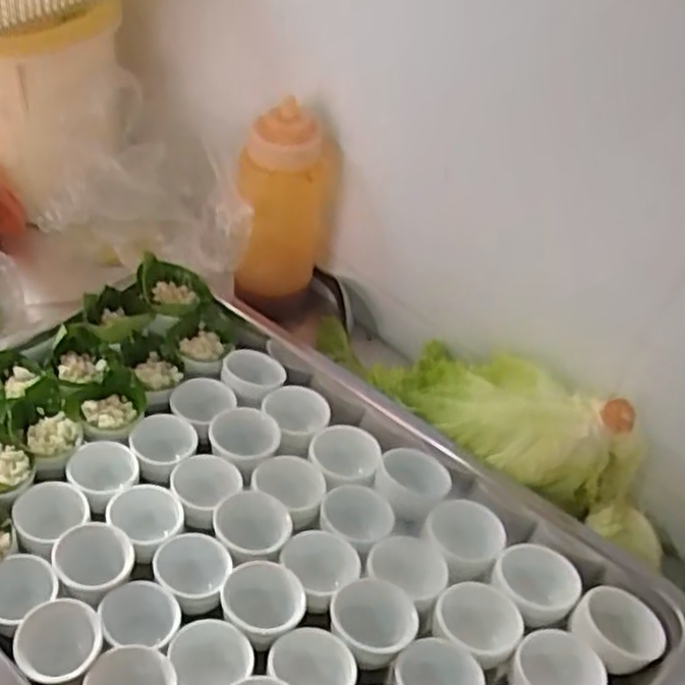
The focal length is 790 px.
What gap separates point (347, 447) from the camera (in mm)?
605

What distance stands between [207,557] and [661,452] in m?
0.321

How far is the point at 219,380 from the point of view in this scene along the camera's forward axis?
0.611 m

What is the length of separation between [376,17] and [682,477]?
50.9cm

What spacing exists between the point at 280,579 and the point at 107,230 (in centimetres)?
37.8

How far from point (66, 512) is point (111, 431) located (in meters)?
0.075

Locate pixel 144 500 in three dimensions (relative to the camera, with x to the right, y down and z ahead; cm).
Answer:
(-13.6, 10.7, 51.4)

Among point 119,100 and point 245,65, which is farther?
point 245,65

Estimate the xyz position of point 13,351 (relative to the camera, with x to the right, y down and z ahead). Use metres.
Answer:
(-0.254, 0.005, 0.578)

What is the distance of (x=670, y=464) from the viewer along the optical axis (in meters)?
0.593

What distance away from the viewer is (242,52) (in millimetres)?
793

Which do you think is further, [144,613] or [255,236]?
[255,236]

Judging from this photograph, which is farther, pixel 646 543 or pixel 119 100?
pixel 119 100

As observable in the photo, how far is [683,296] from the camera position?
0.541 m

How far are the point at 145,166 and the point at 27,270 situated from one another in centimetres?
15.5

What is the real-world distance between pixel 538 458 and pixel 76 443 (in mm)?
320

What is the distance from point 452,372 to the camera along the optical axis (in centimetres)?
63.0

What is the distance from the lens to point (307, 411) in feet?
2.040

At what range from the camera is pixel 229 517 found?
0.524 meters

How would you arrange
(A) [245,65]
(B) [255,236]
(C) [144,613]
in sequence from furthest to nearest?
(A) [245,65] → (B) [255,236] → (C) [144,613]

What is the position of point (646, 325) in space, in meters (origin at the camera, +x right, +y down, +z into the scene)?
(0.187, -0.005, 0.561)

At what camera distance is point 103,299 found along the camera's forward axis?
629 millimetres

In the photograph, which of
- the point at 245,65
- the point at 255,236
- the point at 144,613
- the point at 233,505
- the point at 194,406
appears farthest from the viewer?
the point at 245,65
